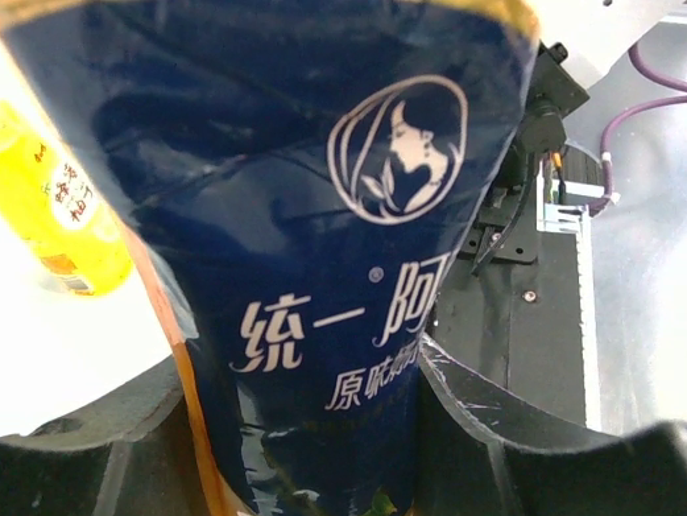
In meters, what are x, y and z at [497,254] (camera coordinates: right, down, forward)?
(0.132, -0.003, 0.448)

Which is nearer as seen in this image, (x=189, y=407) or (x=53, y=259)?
(x=189, y=407)

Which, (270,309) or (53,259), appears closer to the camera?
(270,309)

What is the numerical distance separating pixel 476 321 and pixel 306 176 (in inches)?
15.28

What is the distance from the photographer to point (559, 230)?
0.467m

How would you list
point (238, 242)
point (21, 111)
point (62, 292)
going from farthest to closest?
1. point (62, 292)
2. point (21, 111)
3. point (238, 242)

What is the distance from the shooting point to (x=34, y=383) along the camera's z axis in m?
0.398

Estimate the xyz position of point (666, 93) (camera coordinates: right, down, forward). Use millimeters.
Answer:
(338, -172, 554)

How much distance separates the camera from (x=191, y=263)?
0.198ft

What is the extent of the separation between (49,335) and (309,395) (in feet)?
1.376

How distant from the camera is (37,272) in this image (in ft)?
1.460

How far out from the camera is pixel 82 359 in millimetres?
408

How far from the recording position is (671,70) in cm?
57.1

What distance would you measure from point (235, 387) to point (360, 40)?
0.165 ft

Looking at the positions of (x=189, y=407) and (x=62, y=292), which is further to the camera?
(x=62, y=292)

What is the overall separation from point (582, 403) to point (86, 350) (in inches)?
15.48

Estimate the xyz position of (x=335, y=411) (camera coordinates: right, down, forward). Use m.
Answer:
(-0.001, 0.024, 0.081)

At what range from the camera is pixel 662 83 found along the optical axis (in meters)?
0.551

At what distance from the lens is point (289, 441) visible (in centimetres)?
8.3

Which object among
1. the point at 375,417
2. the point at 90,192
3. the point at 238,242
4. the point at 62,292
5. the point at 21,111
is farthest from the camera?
the point at 62,292

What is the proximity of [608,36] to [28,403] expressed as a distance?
0.501 metres

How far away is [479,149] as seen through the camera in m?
0.065

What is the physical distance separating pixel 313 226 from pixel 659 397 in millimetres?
429
